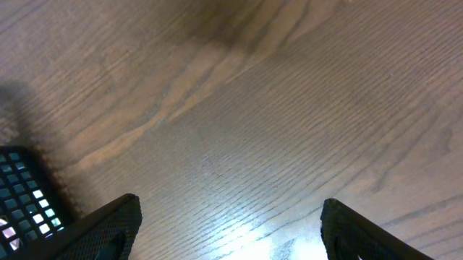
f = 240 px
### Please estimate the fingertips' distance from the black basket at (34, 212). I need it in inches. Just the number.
9.9

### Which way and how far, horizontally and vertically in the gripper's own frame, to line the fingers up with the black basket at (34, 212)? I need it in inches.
7.9 to the left / 4.2 down

